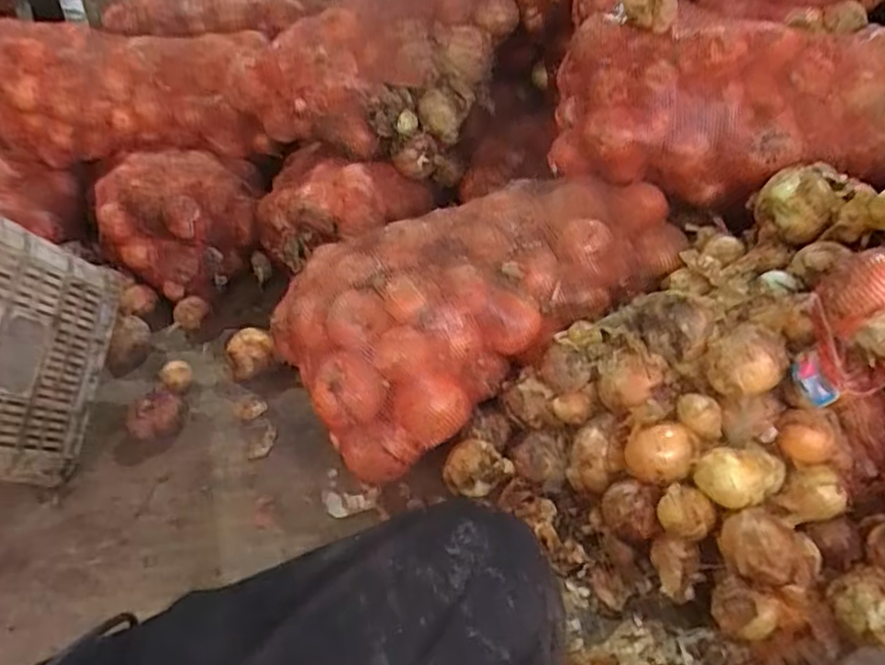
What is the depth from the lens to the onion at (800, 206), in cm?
90.9
